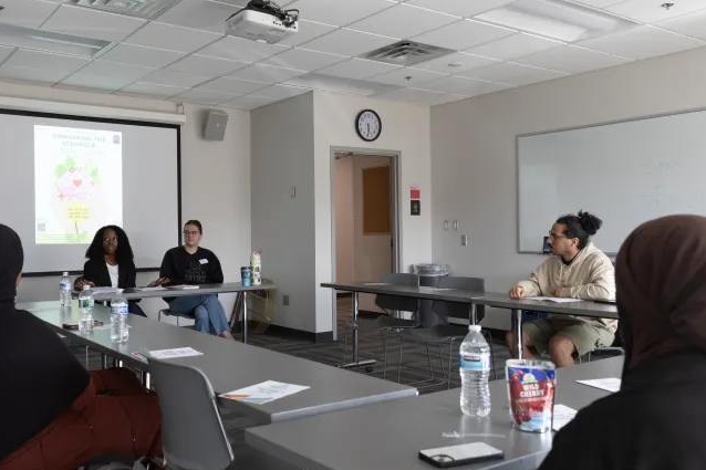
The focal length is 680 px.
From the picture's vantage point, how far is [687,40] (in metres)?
5.32

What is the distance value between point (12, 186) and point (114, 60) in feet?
5.42

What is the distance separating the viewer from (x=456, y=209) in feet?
24.4

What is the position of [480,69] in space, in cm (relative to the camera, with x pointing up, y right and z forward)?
(146, 111, 604)

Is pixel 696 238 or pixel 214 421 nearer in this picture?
pixel 696 238

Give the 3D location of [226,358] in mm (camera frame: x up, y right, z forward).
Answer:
(-435, -445, 2352)

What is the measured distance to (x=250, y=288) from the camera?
17.6ft

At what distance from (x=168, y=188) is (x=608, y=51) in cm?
431

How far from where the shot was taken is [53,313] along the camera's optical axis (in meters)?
3.73

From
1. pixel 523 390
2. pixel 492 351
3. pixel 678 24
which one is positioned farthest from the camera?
pixel 492 351

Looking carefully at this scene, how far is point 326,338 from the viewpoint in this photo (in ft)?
22.5

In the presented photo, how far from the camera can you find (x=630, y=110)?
19.4ft

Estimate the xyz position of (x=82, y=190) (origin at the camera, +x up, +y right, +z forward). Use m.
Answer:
(0.43, -2.64, 6.45)

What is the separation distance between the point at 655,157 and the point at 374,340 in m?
3.10

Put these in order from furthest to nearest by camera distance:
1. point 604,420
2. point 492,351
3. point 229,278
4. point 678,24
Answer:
1. point 229,278
2. point 492,351
3. point 678,24
4. point 604,420

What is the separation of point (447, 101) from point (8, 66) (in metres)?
4.35

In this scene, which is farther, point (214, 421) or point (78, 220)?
point (78, 220)

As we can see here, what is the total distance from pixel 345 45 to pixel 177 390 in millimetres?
3956

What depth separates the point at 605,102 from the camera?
6097mm

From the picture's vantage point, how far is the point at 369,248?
9.51 metres

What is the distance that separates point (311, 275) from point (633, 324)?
19.1 feet

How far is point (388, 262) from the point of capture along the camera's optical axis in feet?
30.1

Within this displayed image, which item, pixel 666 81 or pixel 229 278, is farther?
pixel 229 278
